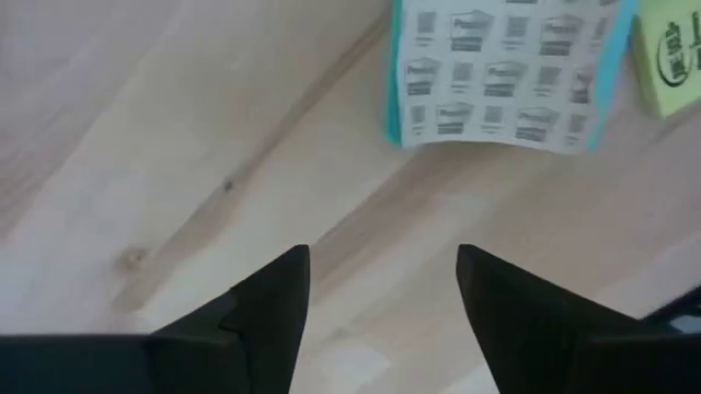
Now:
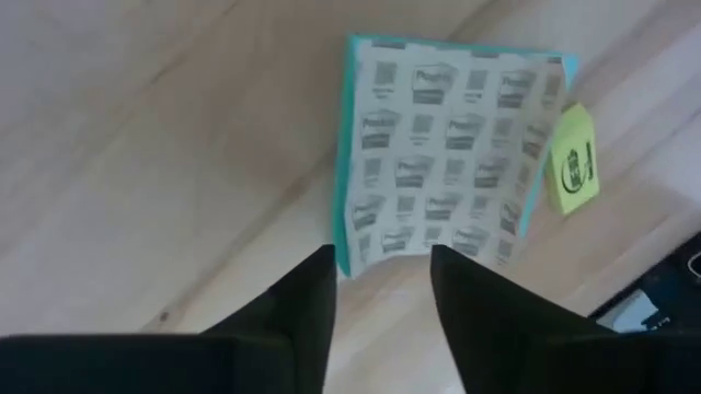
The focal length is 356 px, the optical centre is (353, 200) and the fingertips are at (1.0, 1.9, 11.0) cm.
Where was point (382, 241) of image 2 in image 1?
[437, 118]
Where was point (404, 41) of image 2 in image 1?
out of view
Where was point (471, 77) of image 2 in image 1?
out of view
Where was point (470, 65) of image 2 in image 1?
out of view
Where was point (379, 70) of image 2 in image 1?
out of view
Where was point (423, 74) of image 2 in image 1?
out of view
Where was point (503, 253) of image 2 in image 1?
[574, 130]
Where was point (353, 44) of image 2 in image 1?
out of view
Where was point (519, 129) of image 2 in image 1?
out of view
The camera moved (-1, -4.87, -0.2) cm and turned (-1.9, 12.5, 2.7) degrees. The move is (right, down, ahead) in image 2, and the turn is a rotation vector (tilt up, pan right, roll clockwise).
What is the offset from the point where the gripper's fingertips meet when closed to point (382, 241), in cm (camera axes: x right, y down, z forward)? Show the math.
Match in image 1: (437, 118)
Lens distortion: small
With the camera's turn undone = (437, 118) rotated by (1.9, -12.5, -2.7) degrees = (354, 106)
Parallax in y = 106 − 241 = -135 px
Pixels from centre = 106 − 200 = -94 px
Depth = (focal length × move down − pixels from centre × move ahead) / parallax = (356 × (-4.87) − (-94) × (-0.2)) / (-135) = (-1733.72 − 18.8) / (-135) = -1752.52 / (-135) = 13.0 cm
Right of the camera = (x − centre x) × depth / focal length = (382 − 353) × 13.0 / 356 = 1.1 cm
Down from the camera = (y − centre y) × depth / focal length = (241 − 200) × 13.0 / 356 = 1.5 cm
From the fingertips = (right, down, depth) − fingertips = (1.1, 1.5, 13.0) − (1.0, 1.9, 11.0) = (0.1, -0.4, 2.0) cm
Between the fingers? no
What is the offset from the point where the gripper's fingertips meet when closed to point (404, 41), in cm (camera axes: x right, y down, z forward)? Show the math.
Match in image 1: out of view, so can't triangulate
Depth ≈ 9.3 cm
Right of the camera = (x − centre x) × depth / focal length = (404 − 353) × 9.3 / 356 = 1.3 cm
Down from the camera = (y − centre y) × depth / focal length = (41 − 200) × 9.3 / 356 = -4.2 cm
From the fingertips = (right, down, depth) − fingertips = (1.3, -4.2, 9.3) − (1.0, 1.9, 11.0) = (0.3, -6.1, -1.7) cm
Between the fingers? no
